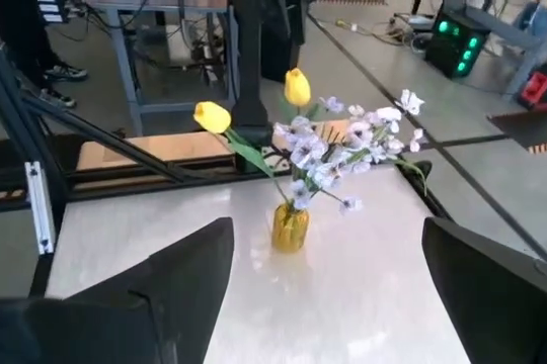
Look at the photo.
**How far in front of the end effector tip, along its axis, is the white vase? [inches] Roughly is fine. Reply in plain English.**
I'd need a view that shows the white vase, and this one doesn't.

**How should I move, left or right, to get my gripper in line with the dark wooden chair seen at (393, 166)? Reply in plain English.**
The camera can't see the dark wooden chair from here.

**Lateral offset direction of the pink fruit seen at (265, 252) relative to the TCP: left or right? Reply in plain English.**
I can't see the pink fruit here.

